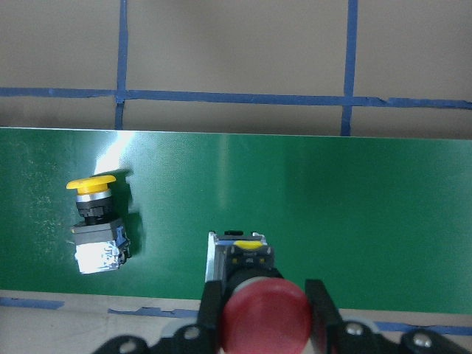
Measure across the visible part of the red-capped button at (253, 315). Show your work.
Real span: about 3.7 cm
Opposite edges: (222, 315), (311, 315)
Span in the image = 311 - 222 = 89 px
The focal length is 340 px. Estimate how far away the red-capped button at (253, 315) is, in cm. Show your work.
Distance from the camera = focal length * real span / span in the image = 340 * 3.7 / 89 = 14.1 cm
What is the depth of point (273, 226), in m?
0.30
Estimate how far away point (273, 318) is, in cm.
13.6
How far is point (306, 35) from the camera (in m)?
0.36
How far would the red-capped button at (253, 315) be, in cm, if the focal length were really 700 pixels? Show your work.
Distance from the camera = focal length * real span / span in the image = 700 * 3.7 / 89 = 29.1 cm
